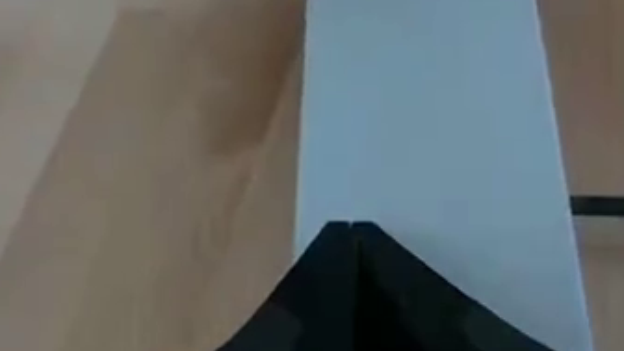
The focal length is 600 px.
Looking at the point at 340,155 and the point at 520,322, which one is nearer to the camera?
the point at 520,322

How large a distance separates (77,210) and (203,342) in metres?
0.07

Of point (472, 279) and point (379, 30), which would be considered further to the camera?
point (379, 30)

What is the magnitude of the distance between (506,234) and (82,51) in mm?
176

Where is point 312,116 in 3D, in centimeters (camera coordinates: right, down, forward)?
(0.0, -1.2, 11.9)

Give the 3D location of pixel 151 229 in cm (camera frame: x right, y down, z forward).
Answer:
(-4.8, 1.6, 17.9)

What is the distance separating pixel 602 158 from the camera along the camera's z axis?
5.62 inches

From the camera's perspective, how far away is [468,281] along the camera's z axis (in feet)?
0.32

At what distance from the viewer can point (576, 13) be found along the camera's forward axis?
157 mm

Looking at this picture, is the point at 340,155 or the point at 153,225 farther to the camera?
the point at 153,225

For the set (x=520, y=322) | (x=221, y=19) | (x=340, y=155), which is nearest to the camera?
(x=520, y=322)

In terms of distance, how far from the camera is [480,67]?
113 mm

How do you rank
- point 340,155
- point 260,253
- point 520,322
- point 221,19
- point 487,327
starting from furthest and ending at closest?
point 221,19 → point 260,253 → point 340,155 → point 520,322 → point 487,327

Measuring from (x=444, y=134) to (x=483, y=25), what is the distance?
0.081 ft

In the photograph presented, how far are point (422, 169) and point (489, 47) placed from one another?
0.03 meters

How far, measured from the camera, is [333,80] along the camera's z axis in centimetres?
12.1

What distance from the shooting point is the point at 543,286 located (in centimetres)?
9.5

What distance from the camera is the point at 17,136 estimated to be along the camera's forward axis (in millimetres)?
215

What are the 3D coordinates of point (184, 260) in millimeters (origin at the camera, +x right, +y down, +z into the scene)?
(-36, 24, 172)

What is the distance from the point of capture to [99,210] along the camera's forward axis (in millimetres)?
189

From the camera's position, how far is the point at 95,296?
0.584 feet

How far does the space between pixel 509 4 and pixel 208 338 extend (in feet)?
0.36

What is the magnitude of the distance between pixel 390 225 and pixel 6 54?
19.4cm
